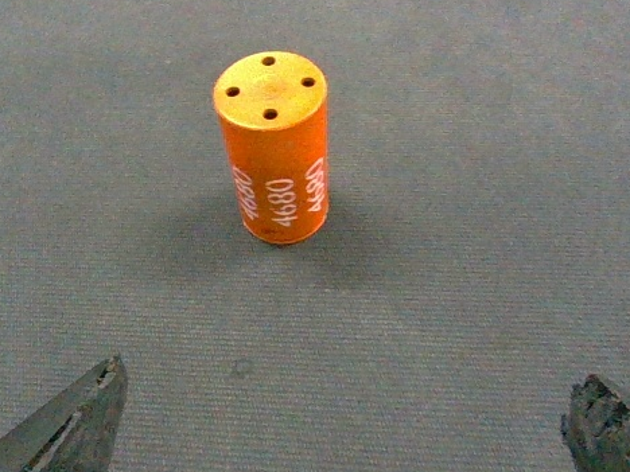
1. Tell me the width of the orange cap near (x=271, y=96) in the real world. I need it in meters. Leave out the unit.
0.040
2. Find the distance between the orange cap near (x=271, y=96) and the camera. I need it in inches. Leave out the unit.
8.0
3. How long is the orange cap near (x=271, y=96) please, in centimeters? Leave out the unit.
8.5
